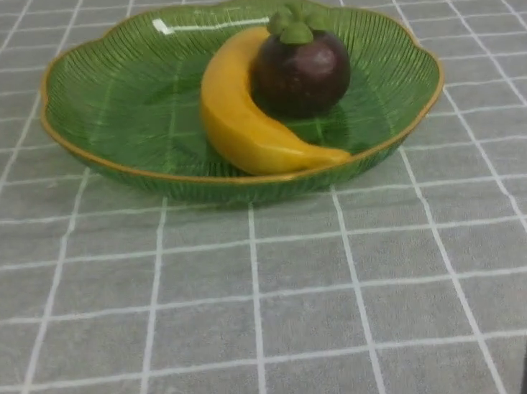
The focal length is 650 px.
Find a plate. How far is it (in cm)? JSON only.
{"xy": [121, 83], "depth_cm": 45.8}
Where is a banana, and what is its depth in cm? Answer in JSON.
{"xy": [255, 142], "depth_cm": 37.2}
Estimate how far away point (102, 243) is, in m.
0.349
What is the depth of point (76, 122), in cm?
40.7
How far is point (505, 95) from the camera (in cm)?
46.4
